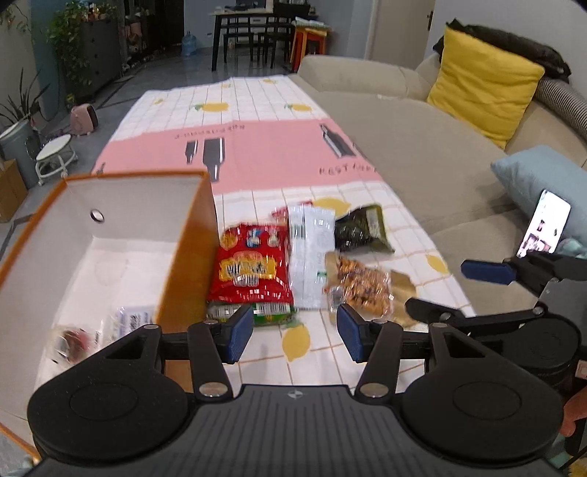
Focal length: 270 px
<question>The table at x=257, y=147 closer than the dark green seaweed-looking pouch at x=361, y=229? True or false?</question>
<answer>False.</answer>
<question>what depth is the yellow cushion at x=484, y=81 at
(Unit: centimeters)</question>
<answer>About 67.3 centimeters from the camera.</answer>
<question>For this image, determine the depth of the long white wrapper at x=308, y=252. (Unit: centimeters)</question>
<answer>31.9 centimeters.</answer>
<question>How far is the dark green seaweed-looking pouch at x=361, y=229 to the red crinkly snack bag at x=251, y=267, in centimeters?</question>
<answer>Straight line: 15.4 centimeters.</answer>
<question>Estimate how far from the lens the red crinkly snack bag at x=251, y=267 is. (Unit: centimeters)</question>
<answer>Roughly 29.7 centimeters.</answer>
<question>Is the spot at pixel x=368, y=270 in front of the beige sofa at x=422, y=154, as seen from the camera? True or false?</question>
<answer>True.</answer>
